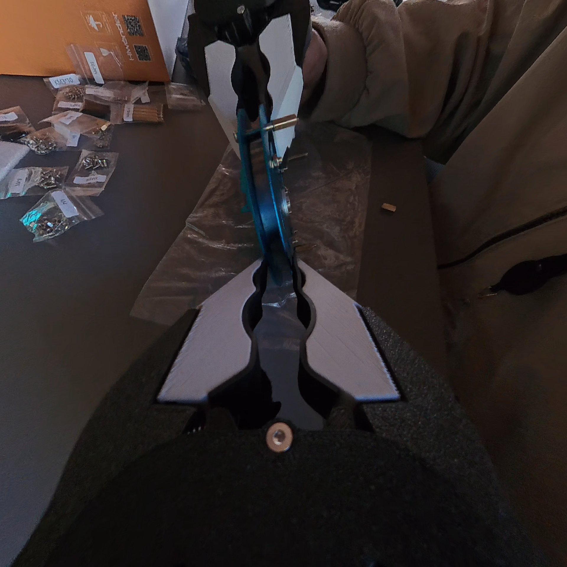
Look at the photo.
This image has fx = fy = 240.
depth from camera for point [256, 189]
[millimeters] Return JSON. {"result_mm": 133}
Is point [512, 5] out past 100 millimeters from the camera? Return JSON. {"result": true}
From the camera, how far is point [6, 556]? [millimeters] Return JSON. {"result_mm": 128}
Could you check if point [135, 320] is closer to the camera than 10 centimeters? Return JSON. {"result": false}
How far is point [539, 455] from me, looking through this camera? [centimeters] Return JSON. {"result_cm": 17.2}
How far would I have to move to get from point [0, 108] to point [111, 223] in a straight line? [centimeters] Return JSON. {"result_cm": 22.7}
